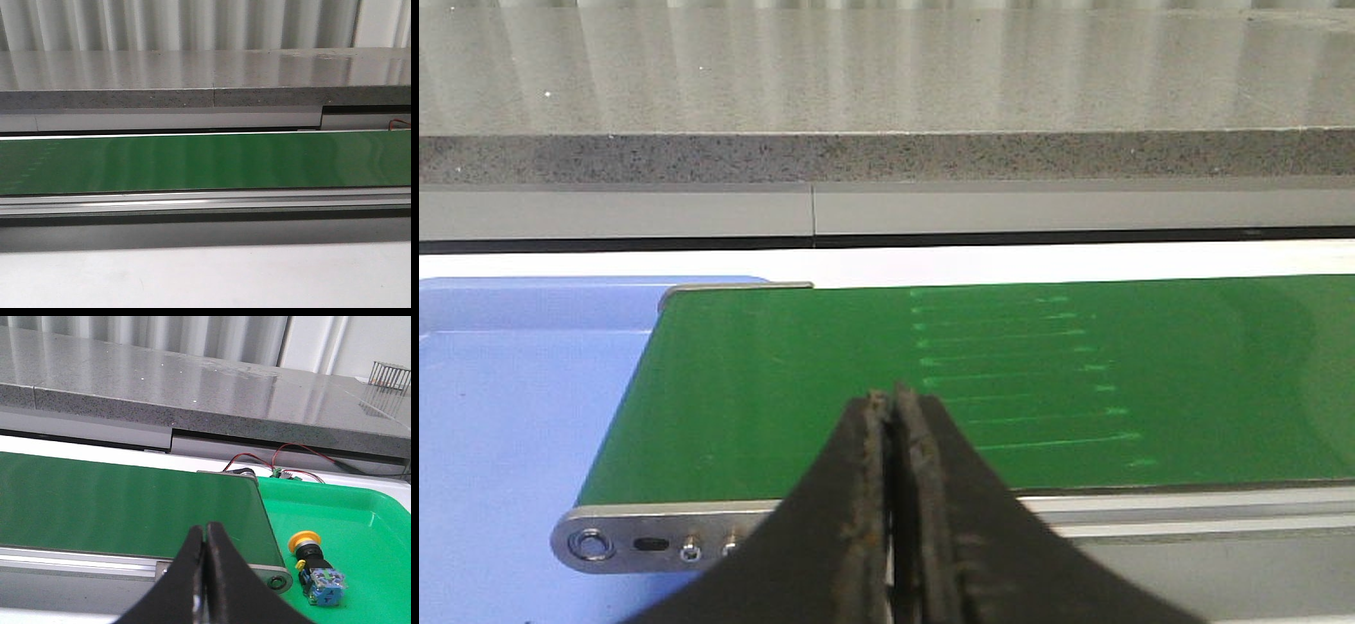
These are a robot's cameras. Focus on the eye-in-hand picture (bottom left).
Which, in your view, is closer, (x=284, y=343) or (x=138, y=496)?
(x=138, y=496)

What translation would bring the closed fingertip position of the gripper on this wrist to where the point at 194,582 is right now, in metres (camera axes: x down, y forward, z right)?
(-0.003, -0.041, -0.005)

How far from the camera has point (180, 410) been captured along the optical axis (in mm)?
530

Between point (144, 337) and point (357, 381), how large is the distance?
2.411 ft

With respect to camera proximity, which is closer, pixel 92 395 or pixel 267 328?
pixel 92 395

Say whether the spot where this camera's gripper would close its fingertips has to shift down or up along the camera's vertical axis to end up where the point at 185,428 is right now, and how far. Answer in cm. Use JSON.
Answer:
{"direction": "up", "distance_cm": 9.1}

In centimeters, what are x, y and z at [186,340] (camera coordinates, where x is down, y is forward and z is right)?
(-41.5, 108.2, -5.7)

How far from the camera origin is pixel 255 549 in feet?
0.935

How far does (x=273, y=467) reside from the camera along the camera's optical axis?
1.901 ft

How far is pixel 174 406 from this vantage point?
0.532 m

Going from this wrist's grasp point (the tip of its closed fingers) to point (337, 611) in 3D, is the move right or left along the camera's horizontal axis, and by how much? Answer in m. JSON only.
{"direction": "right", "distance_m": 0.131}

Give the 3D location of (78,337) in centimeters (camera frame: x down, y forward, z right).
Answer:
(-41.1, 104.7, -40.9)

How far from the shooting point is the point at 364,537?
43.3 centimetres

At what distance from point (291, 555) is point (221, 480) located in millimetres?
123

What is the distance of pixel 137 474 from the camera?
0.369m

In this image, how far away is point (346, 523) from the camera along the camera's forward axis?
0.458m

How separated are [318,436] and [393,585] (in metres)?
0.271

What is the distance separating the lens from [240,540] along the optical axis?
29.2 centimetres

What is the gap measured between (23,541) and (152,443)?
340 mm

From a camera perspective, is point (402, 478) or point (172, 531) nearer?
point (172, 531)

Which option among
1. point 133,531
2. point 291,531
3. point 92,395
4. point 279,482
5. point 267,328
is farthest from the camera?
point 267,328

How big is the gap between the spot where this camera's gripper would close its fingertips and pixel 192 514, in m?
0.201

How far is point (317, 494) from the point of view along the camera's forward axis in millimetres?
483

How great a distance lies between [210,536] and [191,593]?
30 mm

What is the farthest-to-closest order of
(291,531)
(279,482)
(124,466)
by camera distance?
(279,482) > (291,531) > (124,466)

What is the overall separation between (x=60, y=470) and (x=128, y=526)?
124 millimetres

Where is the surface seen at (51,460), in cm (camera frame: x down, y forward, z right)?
(-0.2, 37.1, -17.7)
